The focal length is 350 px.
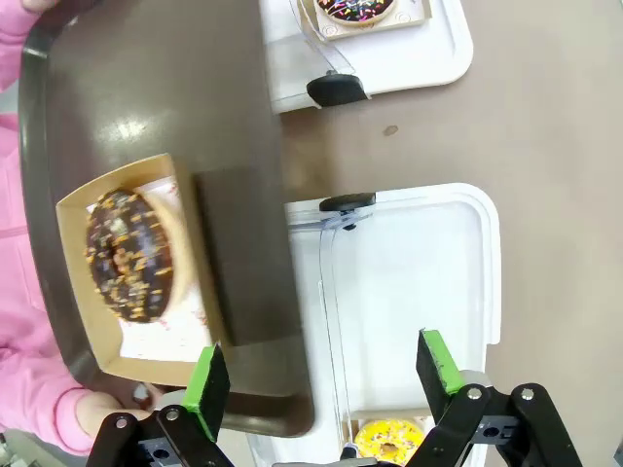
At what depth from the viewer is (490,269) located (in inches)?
13.25

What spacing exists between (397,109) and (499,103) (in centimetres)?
11.7

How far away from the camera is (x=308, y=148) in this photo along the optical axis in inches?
15.83

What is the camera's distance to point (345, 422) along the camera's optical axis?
405mm

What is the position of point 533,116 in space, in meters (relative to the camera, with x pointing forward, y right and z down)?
(0.318, 0.248, -0.135)

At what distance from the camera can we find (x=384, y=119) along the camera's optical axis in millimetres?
371

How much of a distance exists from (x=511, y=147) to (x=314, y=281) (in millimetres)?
276

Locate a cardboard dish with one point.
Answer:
(204, 293)

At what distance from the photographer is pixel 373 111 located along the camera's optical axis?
1.224ft

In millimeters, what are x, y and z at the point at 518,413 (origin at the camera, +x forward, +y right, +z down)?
(80, 60, 51)

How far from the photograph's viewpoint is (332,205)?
1.094 ft

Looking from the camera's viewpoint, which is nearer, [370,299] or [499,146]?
[499,146]

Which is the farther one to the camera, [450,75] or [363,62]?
[363,62]

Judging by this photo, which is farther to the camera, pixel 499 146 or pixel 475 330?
pixel 475 330

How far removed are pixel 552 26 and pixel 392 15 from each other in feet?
0.652

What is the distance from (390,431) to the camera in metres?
0.386

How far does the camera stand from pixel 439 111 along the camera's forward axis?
1.153 feet

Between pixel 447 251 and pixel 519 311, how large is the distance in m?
0.118
